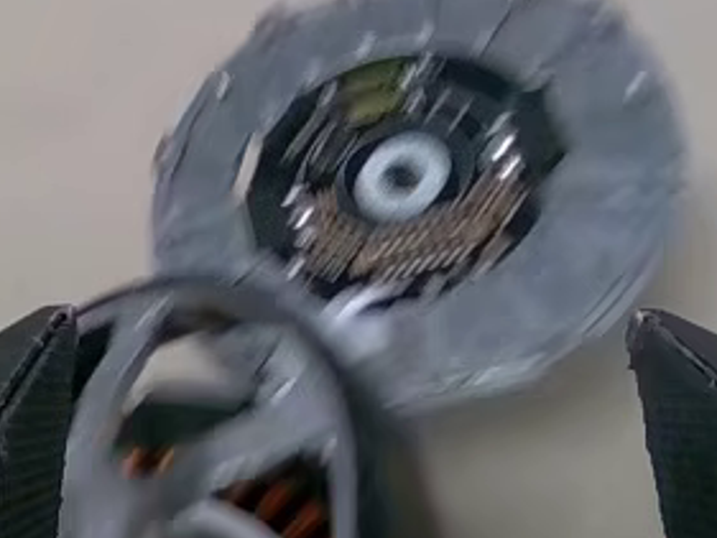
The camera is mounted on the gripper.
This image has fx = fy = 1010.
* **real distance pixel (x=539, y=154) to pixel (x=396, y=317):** 37 mm.
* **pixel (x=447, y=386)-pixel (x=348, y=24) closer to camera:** Pixel (x=447, y=386).
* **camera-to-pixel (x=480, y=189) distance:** 172 mm.
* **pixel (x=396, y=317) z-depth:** 163 mm.
